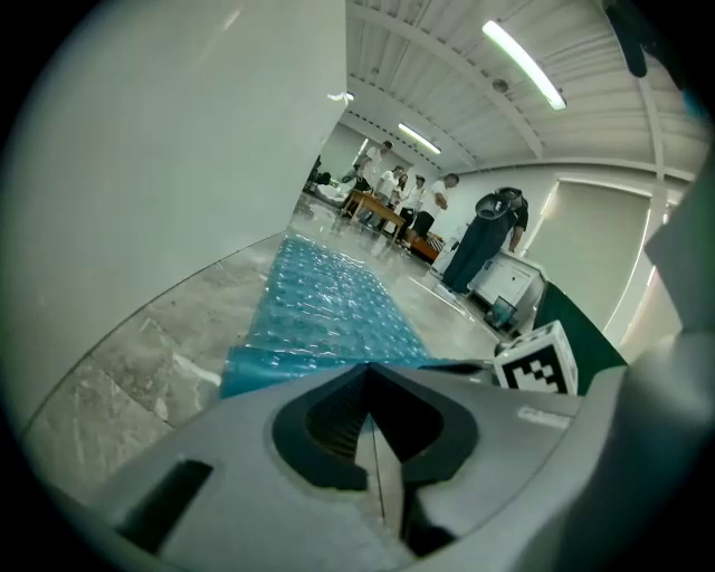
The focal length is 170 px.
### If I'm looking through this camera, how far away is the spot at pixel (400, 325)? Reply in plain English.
From the viewpoint of this photo, the spot at pixel (400, 325) is 18.2 inches away.

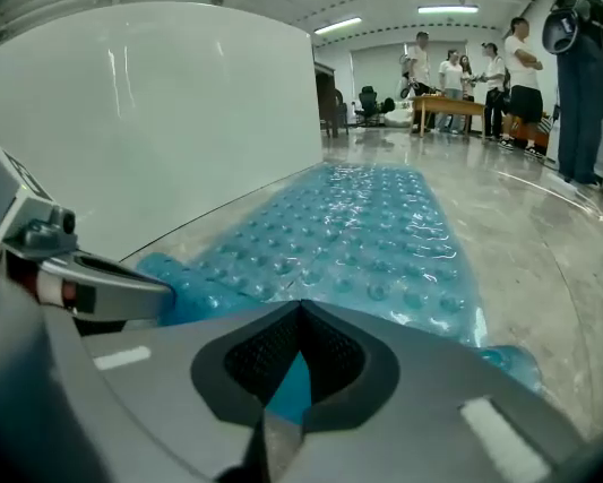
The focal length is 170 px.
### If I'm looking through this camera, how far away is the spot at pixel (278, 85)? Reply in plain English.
From the viewpoint of this photo, the spot at pixel (278, 85) is 16.9 inches away.

